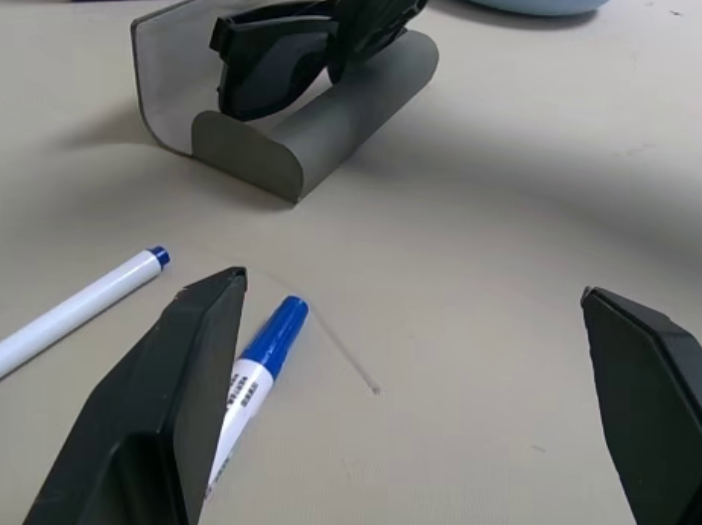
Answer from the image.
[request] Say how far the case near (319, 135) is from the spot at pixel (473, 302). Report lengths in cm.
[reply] 10.2 cm
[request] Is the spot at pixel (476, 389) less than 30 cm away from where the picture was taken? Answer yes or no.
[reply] Yes
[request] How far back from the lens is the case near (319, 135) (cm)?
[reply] 27.1 cm
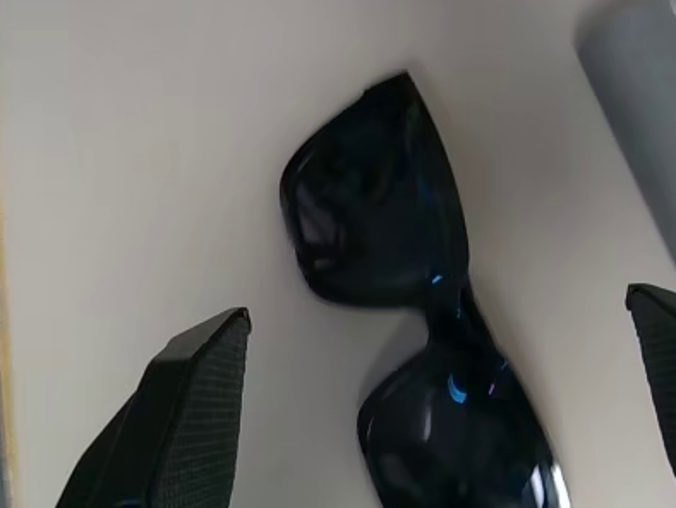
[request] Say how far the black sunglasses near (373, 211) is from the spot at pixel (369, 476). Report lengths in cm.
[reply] 7.7 cm
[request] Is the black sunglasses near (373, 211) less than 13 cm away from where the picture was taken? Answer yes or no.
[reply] No
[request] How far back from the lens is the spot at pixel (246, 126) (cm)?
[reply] 21.4 cm
